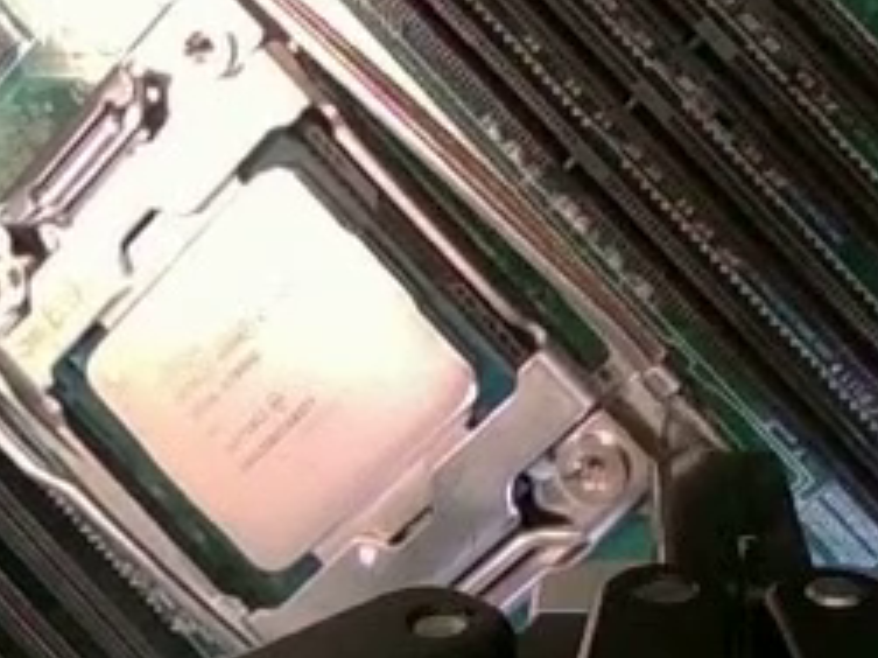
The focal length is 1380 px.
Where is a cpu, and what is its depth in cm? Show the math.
Location: (260, 344)
Opposite edges: (178, 275), (391, 487)
Size in pixels = √((391 - 178)² + (487 - 275)²) = 301 px
Physical size ≈ 3.7 cm
Depth = focal length · physical size / size in pixels = 1380 · 3.7 / 301 = 17.0 cm
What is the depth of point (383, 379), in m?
0.167
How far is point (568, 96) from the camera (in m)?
0.160
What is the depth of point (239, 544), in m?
0.176
